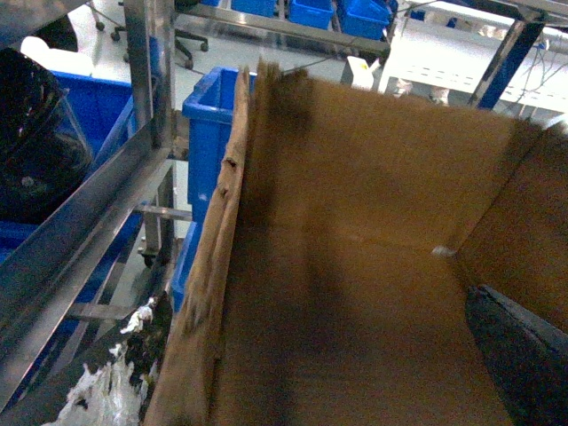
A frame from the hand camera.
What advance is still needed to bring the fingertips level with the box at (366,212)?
303 mm from the fingertips.
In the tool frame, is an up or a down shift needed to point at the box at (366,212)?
You'd move down.
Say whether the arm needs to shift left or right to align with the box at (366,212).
From what I can see, right.
